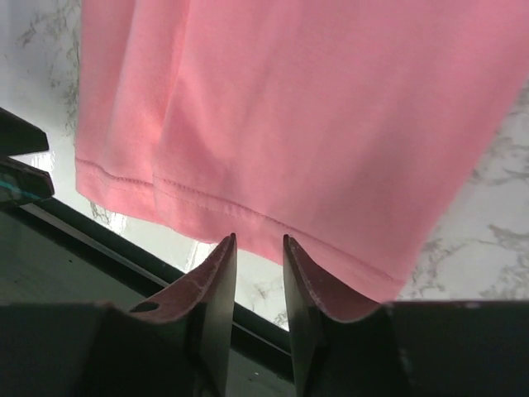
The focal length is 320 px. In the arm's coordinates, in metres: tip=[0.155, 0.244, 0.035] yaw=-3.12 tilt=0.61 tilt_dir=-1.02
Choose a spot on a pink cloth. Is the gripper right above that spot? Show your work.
Pink cloth: at (329, 123)
Spot straight below the gripper: (273, 225)
Gap right in the image ~ 0.026 m
Gap up in the image ~ 0.053 m
Image right, in the arm's axes = (cos(yaw), sin(yaw)) = (cos(-3.12), sin(-3.12)) = (-1.000, -0.022)
Image up, in the arm's axes = (-sin(yaw), cos(yaw)) = (0.022, -1.000)
Move = gap right * image right + gap up * image up = 0.026 * (-1.000, -0.022) + 0.053 * (0.022, -1.000) = (-0.025, -0.054) m
Target = tip + move = (0.155, 0.244) + (-0.025, -0.054) = (0.130, 0.190) m
Length of the move = sqrt((-0.025)**2 + (-0.054)**2) = 0.060 m
Lined up (within 0.02 m)? 0.060 >= 0.02, so no
